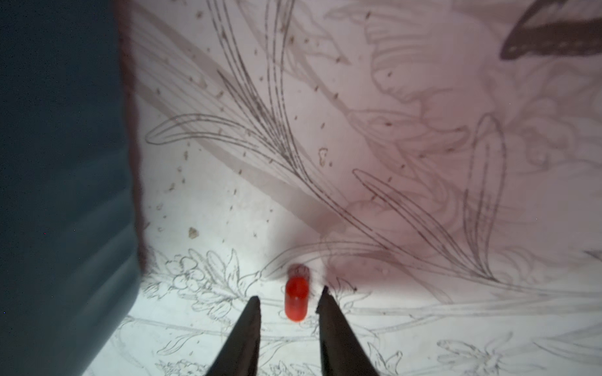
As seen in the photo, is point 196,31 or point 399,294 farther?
point 399,294

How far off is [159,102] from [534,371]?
19.9 cm

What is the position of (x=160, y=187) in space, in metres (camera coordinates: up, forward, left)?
(0.000, 0.094, 0.062)

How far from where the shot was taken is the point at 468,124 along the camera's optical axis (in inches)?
2.83

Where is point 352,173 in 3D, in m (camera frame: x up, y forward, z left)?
(0.005, 0.082, -0.019)

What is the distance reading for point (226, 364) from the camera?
2.42 inches

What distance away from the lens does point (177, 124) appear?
0.268 feet

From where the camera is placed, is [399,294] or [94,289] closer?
[94,289]

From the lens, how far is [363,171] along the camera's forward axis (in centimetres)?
8.1

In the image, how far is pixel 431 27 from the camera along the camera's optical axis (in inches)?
2.48

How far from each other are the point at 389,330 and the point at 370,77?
0.355 feet

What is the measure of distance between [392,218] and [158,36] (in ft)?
0.338

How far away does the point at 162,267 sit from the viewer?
113 mm

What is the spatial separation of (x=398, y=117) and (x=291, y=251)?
0.065 m

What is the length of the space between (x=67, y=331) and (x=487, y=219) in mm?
144

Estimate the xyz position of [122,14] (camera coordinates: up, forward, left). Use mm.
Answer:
(54, 69, 59)

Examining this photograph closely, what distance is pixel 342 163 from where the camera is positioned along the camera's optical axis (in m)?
0.081

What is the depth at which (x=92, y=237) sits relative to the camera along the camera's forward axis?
0.232ft

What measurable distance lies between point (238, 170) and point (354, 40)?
5.7 cm

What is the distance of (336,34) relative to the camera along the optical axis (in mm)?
66
